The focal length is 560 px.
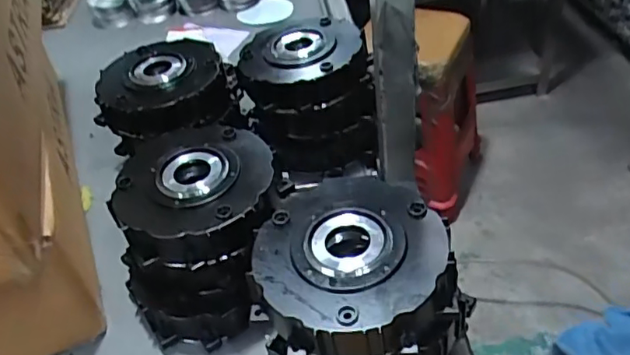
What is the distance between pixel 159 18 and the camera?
117.6cm

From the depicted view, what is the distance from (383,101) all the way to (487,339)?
0.994 metres

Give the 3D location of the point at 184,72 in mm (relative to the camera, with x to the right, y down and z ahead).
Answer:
(-173, -140, 748)

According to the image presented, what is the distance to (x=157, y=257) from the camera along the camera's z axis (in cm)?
55.3

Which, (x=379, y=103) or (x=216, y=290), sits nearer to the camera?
(x=216, y=290)

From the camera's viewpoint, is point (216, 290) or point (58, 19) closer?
point (216, 290)

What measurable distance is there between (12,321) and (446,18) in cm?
147.4

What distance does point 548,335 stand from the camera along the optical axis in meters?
1.416

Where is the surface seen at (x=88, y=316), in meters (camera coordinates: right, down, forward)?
(-0.238, 0.146, 0.592)

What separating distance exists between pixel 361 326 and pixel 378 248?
0.071 metres

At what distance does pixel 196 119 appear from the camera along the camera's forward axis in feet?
2.396

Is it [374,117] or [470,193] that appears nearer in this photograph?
[374,117]

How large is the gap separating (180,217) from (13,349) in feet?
0.741

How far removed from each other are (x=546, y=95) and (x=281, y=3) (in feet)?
5.187

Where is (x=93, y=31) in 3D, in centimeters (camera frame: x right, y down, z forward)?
(-47.1, -31.1, 119.9)

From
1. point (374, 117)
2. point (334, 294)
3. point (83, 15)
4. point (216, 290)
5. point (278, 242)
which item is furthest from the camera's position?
point (83, 15)

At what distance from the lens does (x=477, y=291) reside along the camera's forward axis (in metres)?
1.566

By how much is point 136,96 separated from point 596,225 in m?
1.518

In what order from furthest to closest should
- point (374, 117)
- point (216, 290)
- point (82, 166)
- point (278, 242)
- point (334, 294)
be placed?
1. point (82, 166)
2. point (374, 117)
3. point (216, 290)
4. point (278, 242)
5. point (334, 294)

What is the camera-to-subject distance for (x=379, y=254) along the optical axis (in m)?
0.469

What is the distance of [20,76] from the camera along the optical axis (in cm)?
60.5

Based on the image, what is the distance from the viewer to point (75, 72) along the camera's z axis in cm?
125.1

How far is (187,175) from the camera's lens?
2.009 ft
